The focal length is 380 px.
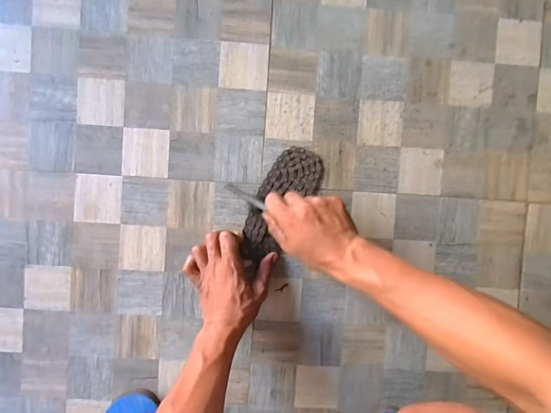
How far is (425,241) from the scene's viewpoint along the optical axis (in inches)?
22.52

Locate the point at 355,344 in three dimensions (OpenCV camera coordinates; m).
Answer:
(0.120, 0.207, 0.574)

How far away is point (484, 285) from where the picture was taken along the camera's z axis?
1.893 feet

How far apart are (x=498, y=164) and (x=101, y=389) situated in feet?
2.22

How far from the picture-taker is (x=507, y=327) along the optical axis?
34.5 centimetres

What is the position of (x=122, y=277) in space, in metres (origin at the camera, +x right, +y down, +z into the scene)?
(-0.221, 0.102, 0.552)

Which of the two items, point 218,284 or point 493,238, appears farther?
point 493,238

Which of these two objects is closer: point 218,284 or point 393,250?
point 218,284

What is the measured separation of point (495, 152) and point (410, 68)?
18.1 cm

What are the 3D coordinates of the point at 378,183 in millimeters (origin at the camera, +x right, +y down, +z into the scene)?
(152, -34, 565)

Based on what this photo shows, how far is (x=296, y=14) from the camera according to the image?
1.792ft

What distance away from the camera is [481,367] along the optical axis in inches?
13.89

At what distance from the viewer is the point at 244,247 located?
0.55m

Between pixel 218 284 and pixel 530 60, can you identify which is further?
pixel 530 60

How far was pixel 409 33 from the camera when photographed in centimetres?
55.3

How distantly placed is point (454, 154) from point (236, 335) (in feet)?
1.33

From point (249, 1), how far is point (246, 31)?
4.2cm

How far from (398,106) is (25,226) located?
56.2cm

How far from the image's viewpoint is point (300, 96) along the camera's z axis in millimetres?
553

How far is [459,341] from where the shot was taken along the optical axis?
14.44 inches

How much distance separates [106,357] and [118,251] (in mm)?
157
